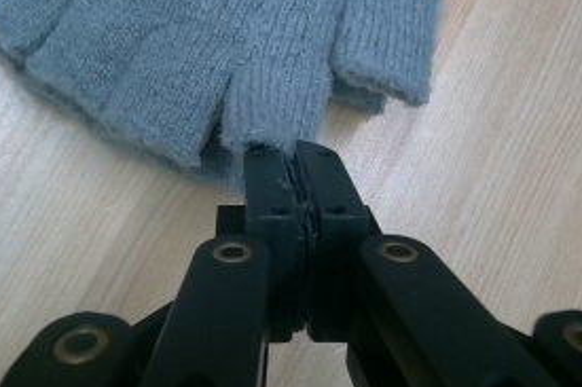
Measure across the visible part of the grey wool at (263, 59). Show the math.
Actual span ~ 11.5 cm
Edge pixels: (3, 59), (430, 59)
Apparent span = 430 - 3 = 427 px
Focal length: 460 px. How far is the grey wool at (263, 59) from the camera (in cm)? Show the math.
Distance = focal length * actual span / apparent span = 460 * 11.5 / 427 = 12.4 cm
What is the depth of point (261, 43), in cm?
12.0
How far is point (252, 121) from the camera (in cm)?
10.1
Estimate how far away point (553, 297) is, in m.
0.150
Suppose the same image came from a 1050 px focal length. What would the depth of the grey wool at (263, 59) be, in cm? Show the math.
Distance = focal length * actual span / apparent span = 1050 * 11.5 / 427 = 28.3 cm
